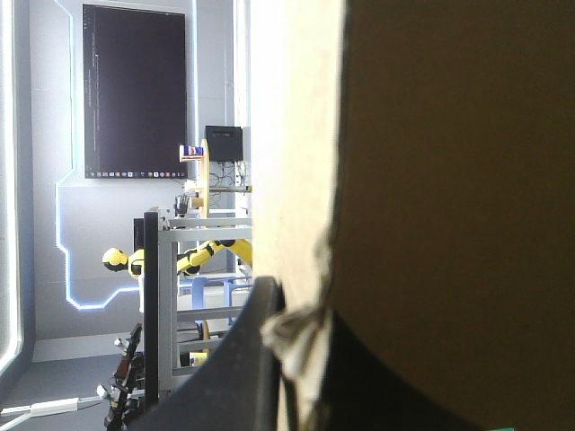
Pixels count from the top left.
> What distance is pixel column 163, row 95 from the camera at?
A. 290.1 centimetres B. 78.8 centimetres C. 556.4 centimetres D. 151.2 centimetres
C
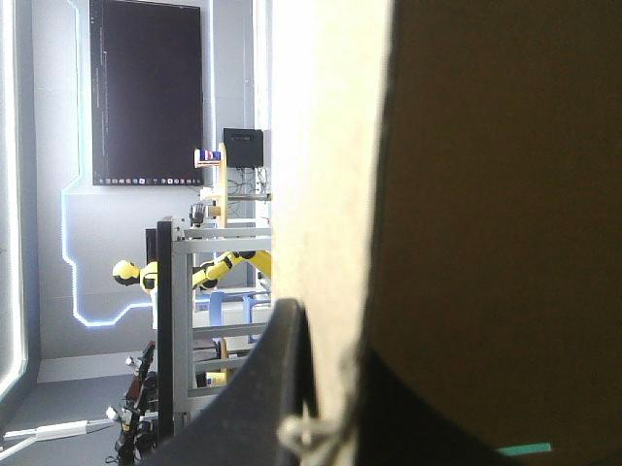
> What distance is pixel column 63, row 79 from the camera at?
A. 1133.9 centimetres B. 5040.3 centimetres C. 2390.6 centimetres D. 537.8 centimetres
D
